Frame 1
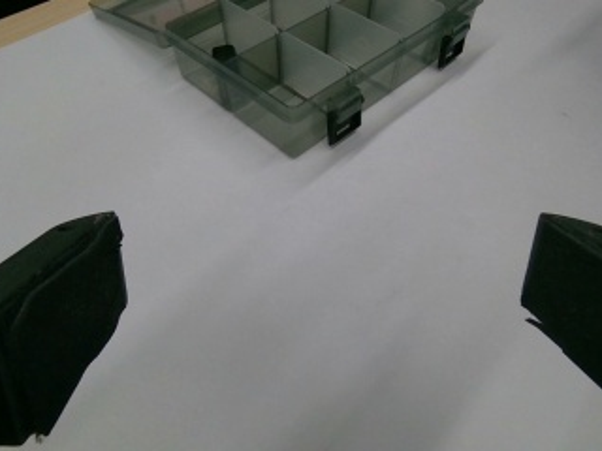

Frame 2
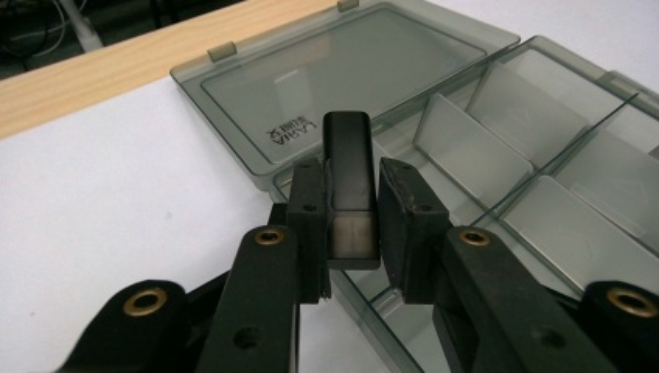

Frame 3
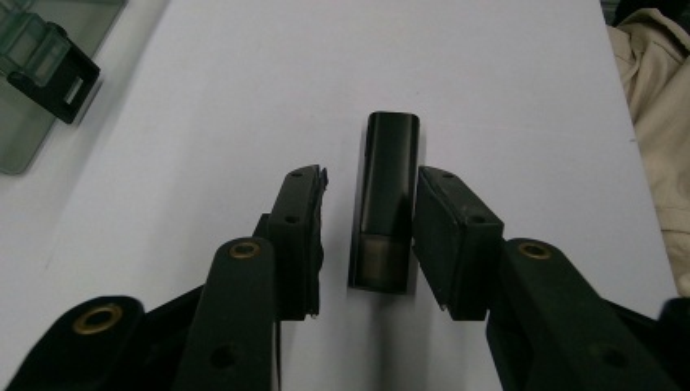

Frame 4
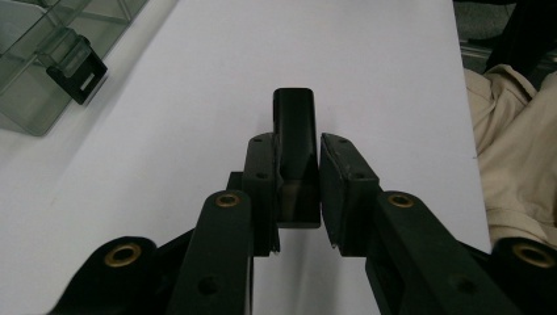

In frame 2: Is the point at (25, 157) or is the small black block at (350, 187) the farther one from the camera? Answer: the point at (25, 157)
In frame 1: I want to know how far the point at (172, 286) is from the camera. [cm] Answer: 20.5 cm
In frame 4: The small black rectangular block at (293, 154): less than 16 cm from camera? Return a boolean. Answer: true
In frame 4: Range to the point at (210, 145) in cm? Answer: 14.8 cm
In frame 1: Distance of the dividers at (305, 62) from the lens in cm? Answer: 26.2 cm
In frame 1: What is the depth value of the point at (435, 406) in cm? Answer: 17.1 cm
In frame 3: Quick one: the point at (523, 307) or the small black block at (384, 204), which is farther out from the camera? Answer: the small black block at (384, 204)
